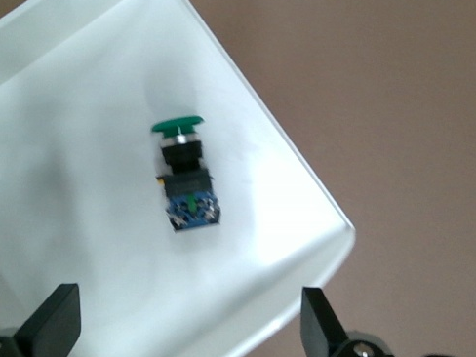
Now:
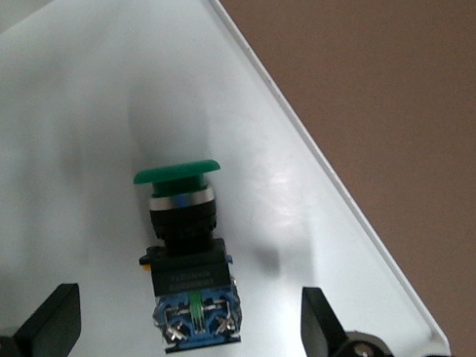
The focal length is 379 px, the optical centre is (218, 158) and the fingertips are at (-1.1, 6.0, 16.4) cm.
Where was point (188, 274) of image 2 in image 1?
[186, 183]
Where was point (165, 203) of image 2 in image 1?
[170, 142]
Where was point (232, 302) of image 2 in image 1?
[214, 201]
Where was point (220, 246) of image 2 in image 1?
[206, 168]
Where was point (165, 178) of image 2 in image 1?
[169, 127]
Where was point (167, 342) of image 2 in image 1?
[174, 227]
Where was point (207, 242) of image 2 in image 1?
[196, 164]
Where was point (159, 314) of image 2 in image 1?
[169, 209]
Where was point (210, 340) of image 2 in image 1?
[201, 224]
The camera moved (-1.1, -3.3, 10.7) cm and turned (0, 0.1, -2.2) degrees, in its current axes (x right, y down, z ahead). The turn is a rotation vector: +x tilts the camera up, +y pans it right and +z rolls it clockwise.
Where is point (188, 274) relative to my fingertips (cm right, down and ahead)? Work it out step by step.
Match in image 1: (186, 183)
Lens distortion: small
Without the rotation = (186, 183) rotated by (0, -0.1, 2.2) degrees = (184, 182)
Shift in y = 182 − 274 = -92 px
Pixels from centre = 182 − 158 = 24 px
Depth = (focal length × move down − pixels from centre × move ahead) / shift = (379 × (-3.3) − 24 × 10.7) / (-92) = (-1250.7 − 256.8) / (-92) = -1507.5 / (-92) = 16.4 cm
Right of the camera = (x − centre x) × depth / focal length = (188 − 218) × 16.4 / 379 = -1.3 cm
Down from the camera = (y − centre y) × depth / focal length = (274 − 158) × 16.4 / 379 = 5.0 cm
From the fingertips = (right, down, depth) − fingertips = (-1.3, 5.0, 16.4) − (-1.1, 6.0, 16.4) = (-0.2, -1.0, 0.0) cm
If I closed now, would that point be between the fingertips? yes
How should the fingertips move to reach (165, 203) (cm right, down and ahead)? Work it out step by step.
Match in image 1: (170, 142)
Lens distortion: small
Without the rotation = (170, 142) rotated by (0, -0.1, 2.2) degrees = (170, 140)
Shift in y = 140 − 203 = -63 px
Pixels from centre = 140 − 158 = -18 px
Depth = (focal length × move down − pixels from centre × move ahead) / shift = (379 × (-3.3) − (-18) × 10.7) / (-63) = (-1250.7 − (-192.6)) / (-63) = -1058.1 / (-63) = 16.8 cm
Right of the camera = (x − centre x) × depth / focal length = (165 − 218) × 16.8 / 379 = -2.3 cm
Down from the camera = (y − centre y) × depth / focal length = (203 − 158) × 16.8 / 379 = 2.0 cm
From the fingertips = (right, down, depth) − fingertips = (-2.3, 2.0, 16.8) − (-1.1, 6.0, 16.4) = (-1.2, -4.0, 0.4) cm
If I closed now, would that point be between the fingertips? no
